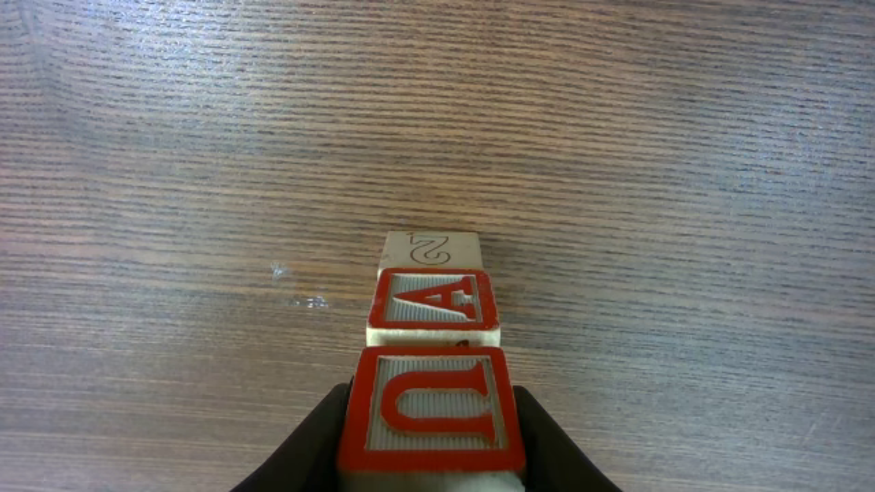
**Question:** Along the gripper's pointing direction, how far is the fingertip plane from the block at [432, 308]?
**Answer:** 17 millimeters

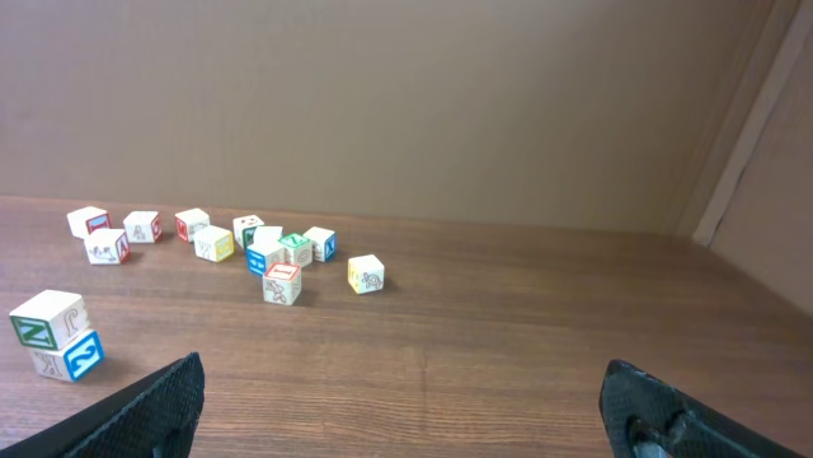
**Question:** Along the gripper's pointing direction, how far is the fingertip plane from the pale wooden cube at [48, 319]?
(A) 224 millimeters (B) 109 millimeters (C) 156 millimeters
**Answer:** C

